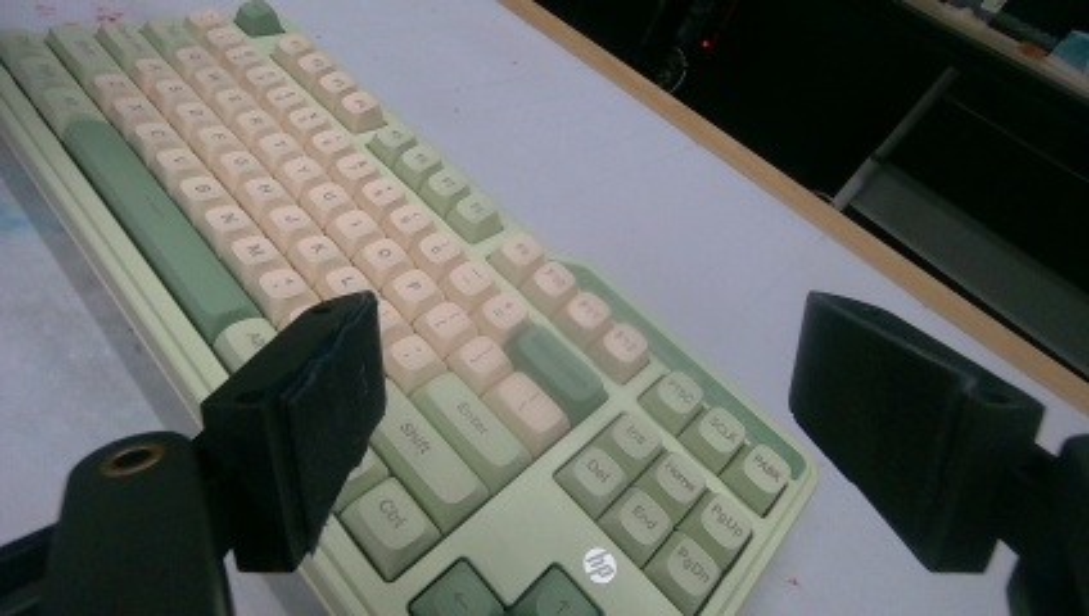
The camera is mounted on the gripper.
left or right: which way must the spacebar shift to be centred horizontally in the frame?
a. right
b. left
a

I need the spacebar at the keyboard @ column 576, row 483. Do I move it left or right in the picture?
a. right
b. left
a

From the green key @ column 543, row 358 to the keyboard @ column 576, row 483: what is the 3D move in camera-relative left/right, up/down and forward/back?
a. right by 0.4 in, down by 1.5 in, back by 0.9 in
b. right by 0.4 in, up by 1.5 in, back by 0.9 in
a

